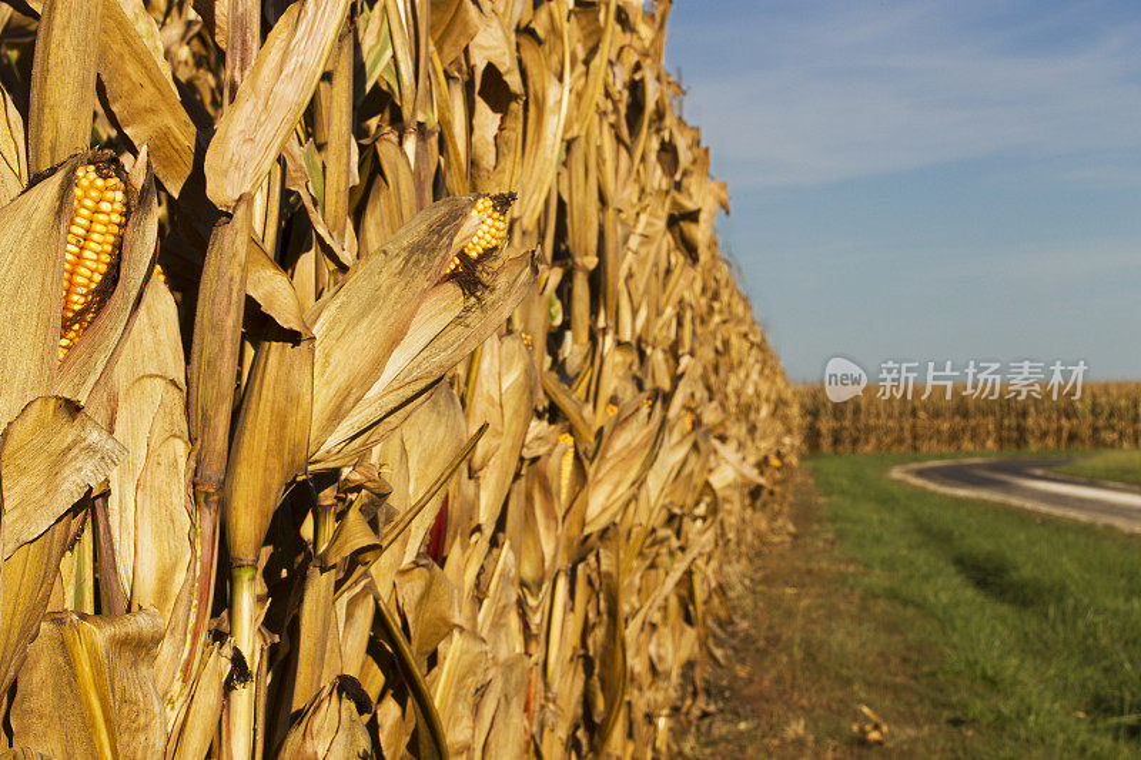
What is the distance between the dried husk leaf at x=151, y=471 and the spot at x=227, y=267, measured point to point? A rough figure will do.
approximately 5 inches
What's the spatial distance between the spot at x=156, y=385 and the spot at x=234, y=626? A rough figure will do.
approximately 7 inches
How far back from the lens is the dried husk leaf at x=151, y=471? A rough figure will do.
approximately 27 inches
Check: the spot at x=227, y=267 nearer than 20 inches to camera? Reply YES or NO.
NO
